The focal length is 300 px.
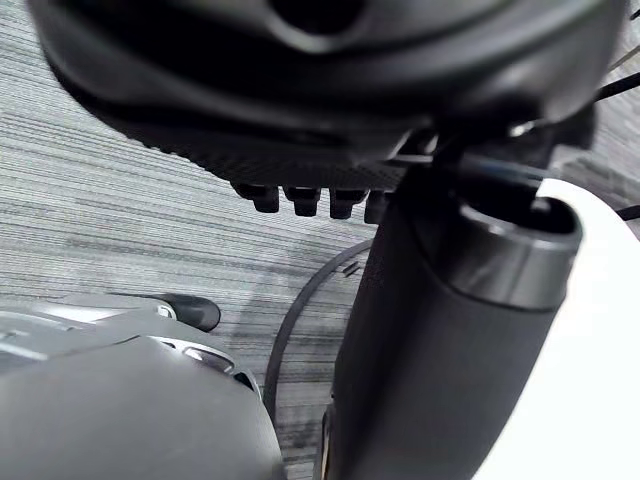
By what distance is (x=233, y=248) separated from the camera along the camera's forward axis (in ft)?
2.050

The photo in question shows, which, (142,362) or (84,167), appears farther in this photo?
(84,167)

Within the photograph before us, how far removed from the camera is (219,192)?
624 mm

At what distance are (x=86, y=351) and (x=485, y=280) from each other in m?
0.176

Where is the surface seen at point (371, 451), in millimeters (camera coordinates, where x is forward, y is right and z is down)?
(61, 8, 39)

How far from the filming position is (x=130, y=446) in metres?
0.095

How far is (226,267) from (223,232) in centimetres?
7.3

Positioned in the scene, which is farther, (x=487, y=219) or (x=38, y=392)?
(x=38, y=392)

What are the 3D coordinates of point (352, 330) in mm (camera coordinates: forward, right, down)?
(68, 5, 17)

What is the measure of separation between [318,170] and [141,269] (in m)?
0.599

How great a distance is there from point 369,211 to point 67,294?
61.1 cm

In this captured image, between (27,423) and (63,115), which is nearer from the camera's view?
(27,423)

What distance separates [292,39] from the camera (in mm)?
41

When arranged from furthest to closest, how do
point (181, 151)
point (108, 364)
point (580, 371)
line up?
point (580, 371) > point (108, 364) > point (181, 151)

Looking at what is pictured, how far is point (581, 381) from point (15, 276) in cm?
91.9

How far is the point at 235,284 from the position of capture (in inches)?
24.45

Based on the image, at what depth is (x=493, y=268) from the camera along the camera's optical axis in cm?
4.4

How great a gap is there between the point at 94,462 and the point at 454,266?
11.1 cm

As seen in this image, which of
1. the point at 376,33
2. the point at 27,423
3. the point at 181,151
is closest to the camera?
the point at 376,33

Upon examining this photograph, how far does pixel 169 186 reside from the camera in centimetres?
58.5

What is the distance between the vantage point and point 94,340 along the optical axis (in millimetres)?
169

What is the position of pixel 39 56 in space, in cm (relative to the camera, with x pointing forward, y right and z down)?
(51.5, -51.7, -35.8)

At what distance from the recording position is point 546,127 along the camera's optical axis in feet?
0.169
